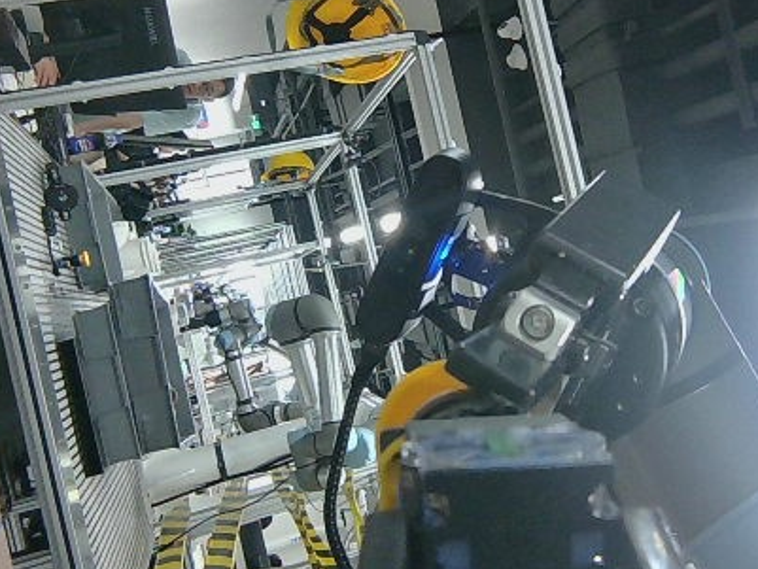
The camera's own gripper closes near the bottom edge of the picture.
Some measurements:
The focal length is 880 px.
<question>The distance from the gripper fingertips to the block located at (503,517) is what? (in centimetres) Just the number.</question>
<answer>2.6</answer>
